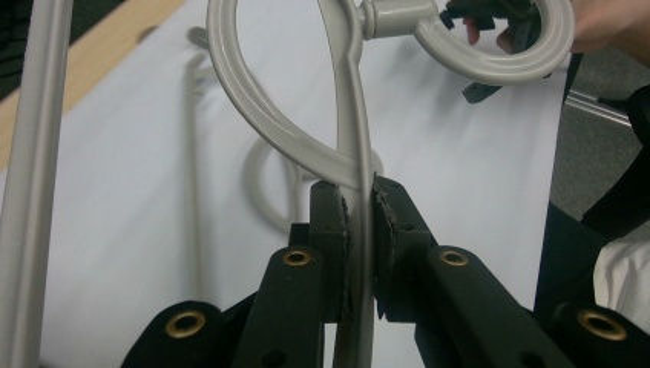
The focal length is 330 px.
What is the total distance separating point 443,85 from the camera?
1.337ft

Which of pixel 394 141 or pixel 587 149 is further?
pixel 587 149

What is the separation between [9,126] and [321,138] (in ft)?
1.153

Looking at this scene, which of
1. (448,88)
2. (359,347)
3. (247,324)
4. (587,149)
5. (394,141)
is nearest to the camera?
(247,324)

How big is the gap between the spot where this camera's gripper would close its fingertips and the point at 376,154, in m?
0.244

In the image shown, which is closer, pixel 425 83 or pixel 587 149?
pixel 425 83

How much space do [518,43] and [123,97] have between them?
0.416 m

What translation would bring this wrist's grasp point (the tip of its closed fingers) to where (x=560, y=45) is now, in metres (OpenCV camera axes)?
(0.072, -0.056, 0.001)

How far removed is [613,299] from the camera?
34.7 cm

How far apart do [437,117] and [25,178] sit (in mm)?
369

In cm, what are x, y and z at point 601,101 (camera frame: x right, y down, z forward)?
(111.9, -33.3, 133.6)

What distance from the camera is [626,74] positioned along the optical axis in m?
1.415

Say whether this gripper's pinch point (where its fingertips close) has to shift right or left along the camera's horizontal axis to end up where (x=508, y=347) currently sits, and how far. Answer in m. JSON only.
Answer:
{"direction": "right", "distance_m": 0.017}

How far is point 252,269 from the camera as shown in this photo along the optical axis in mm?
293

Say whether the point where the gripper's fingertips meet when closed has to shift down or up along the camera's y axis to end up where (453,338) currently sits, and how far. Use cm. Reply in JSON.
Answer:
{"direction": "down", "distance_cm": 1.8}

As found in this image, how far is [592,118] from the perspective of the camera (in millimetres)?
1290

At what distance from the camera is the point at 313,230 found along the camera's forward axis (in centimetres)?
7.8

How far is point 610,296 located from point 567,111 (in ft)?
4.034

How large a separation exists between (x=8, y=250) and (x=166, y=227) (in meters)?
0.228

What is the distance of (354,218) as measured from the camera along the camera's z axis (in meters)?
0.094

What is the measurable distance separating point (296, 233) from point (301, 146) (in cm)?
2.5

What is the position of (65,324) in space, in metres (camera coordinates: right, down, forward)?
(-0.210, 0.113, 0.266)

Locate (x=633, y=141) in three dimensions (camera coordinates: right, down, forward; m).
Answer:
(1.162, -0.160, 1.244)

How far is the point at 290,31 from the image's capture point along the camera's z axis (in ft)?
1.440

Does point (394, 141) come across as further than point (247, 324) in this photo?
Yes

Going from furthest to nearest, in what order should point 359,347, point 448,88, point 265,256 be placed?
point 448,88 > point 265,256 > point 359,347

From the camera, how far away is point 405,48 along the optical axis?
0.435 meters
